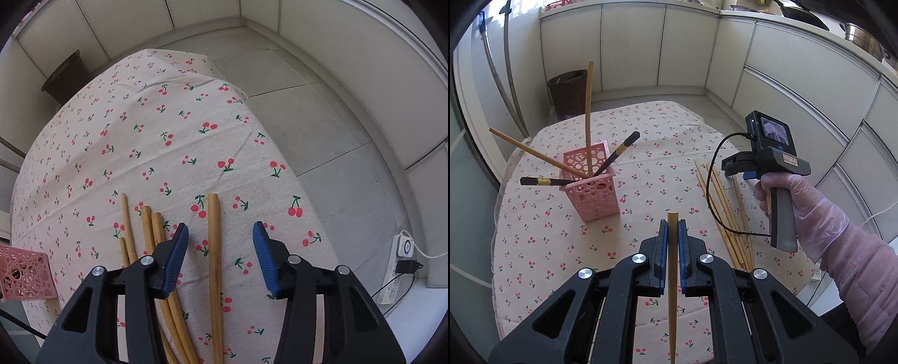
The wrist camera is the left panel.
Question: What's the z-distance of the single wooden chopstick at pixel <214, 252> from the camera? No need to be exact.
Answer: Roughly 117 millimeters.

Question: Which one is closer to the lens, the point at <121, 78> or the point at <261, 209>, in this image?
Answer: the point at <261, 209>

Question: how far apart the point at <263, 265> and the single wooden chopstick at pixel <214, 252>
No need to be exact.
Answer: Around 42 millimeters.

